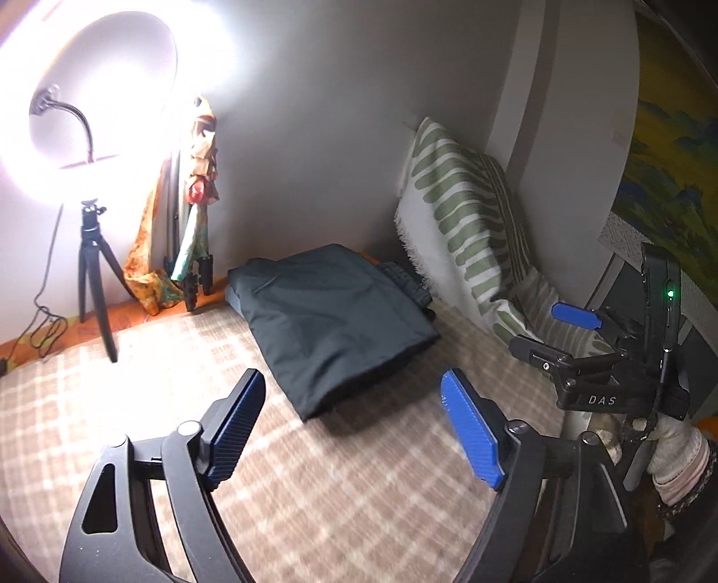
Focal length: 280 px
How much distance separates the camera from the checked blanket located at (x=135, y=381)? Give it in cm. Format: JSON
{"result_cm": 23.1}

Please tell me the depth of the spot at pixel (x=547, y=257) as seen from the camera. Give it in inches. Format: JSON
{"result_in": 42.4}

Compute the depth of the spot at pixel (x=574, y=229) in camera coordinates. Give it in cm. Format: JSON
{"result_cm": 95.1}

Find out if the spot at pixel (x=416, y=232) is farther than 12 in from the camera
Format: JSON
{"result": true}

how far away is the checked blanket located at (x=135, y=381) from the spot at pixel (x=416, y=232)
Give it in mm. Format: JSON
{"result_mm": 623}

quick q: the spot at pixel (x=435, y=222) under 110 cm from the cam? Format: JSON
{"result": true}

